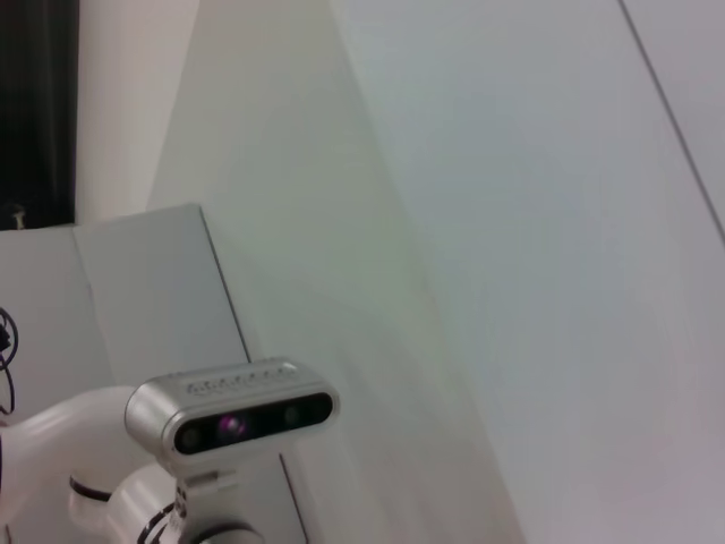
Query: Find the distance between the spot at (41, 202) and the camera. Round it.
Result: 10 ft
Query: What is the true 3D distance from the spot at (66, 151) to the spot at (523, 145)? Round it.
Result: 9 ft
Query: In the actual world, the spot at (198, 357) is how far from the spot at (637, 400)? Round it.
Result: 3 ft
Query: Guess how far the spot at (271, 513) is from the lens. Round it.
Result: 5 ft
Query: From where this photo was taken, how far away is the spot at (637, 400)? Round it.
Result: 2 ft
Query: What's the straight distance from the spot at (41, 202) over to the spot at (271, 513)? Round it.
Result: 7 ft
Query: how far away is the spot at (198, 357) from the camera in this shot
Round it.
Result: 5 ft
